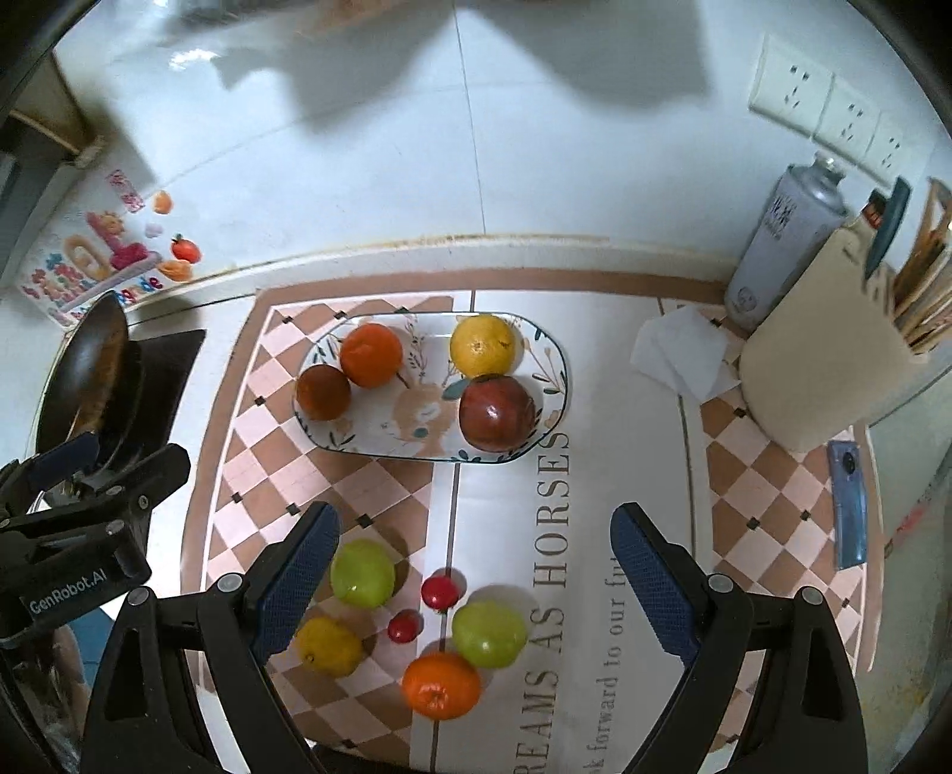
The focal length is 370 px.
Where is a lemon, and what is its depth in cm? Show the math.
Location: (484, 342)
Edges: (450, 349), (514, 341)
Size in pixels = sqrt((514 - 450)^2 + (349 - 341)^2) = 64 px
True size ≈ 5.9 cm
Depth = focal length * true size / size in pixels = 370 * 5.9 / 64 = 34.1 cm
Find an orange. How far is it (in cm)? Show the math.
Location: (372, 350)
Edges: (348, 377), (393, 332)
Size in pixels = sqrt((393 - 348)^2 + (377 - 332)^2) = 64 px
True size ≈ 6.2 cm
Depth = focal length * true size / size in pixels = 370 * 6.2 / 64 = 35.8 cm
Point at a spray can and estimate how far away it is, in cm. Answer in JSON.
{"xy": [755, 294], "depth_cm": 32.2}
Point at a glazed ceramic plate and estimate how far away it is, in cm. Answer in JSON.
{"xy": [408, 417], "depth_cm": 36.0}
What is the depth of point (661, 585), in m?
0.075
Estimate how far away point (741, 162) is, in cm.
24.2
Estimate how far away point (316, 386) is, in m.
0.326
